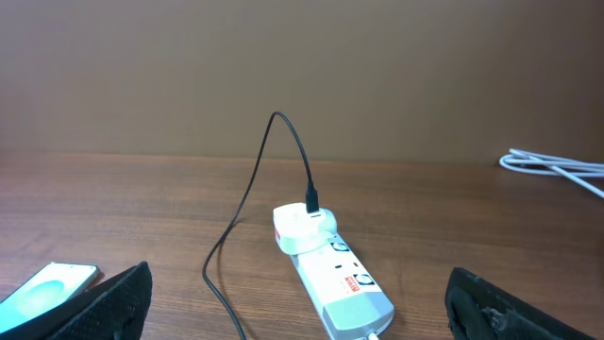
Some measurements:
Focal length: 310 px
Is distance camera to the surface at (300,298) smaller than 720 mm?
yes
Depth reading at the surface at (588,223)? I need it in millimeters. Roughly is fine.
428 mm or so.
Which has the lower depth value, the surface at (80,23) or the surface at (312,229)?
The surface at (312,229) is in front.
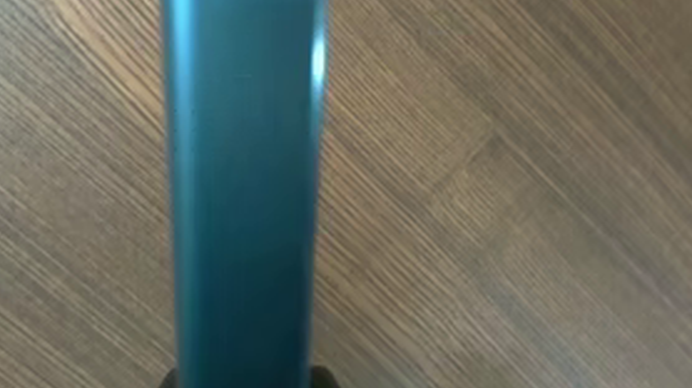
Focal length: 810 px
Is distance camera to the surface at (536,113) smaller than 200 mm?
no
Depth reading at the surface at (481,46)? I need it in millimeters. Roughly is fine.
344 mm or so.
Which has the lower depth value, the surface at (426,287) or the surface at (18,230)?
The surface at (18,230) is in front.
